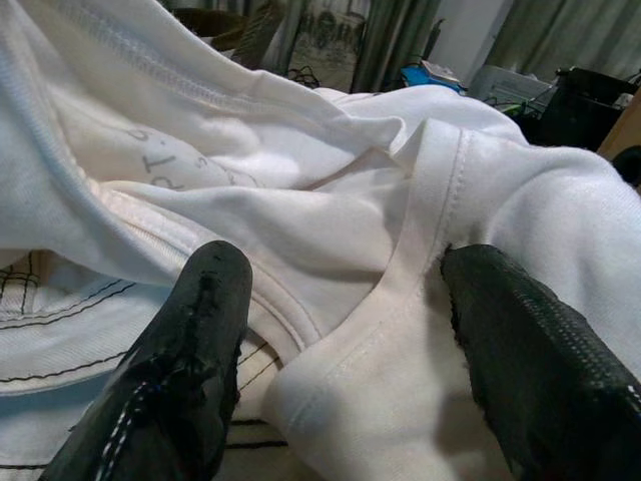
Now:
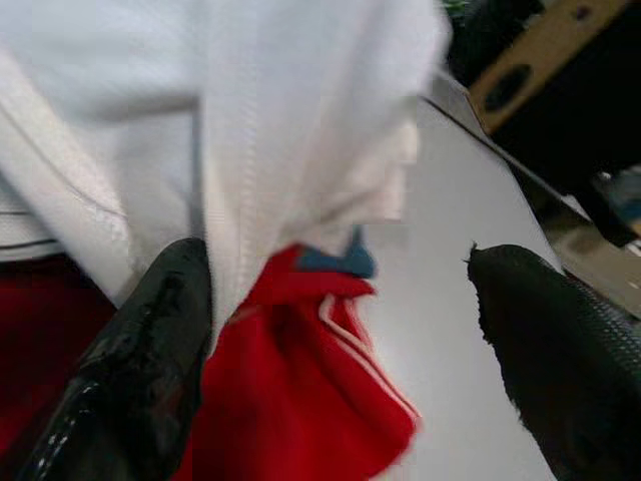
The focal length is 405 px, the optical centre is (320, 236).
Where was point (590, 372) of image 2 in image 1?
on the gripper
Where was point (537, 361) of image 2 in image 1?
on the gripper
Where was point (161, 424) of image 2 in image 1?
on the gripper
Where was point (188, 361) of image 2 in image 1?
on the gripper
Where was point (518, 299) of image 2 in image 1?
on the gripper
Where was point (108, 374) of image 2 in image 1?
on the gripper
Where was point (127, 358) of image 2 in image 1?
on the gripper
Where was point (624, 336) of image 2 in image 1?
on the gripper
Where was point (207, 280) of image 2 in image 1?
on the gripper
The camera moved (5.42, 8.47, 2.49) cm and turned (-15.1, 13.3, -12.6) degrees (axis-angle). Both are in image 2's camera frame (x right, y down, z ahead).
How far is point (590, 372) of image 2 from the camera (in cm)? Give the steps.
In image 1: it moves with the camera, so can't triangulate
Depth ≈ 6.2 cm
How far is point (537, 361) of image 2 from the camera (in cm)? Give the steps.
In image 1: it moves with the camera, so can't triangulate
Depth ≈ 7.4 cm
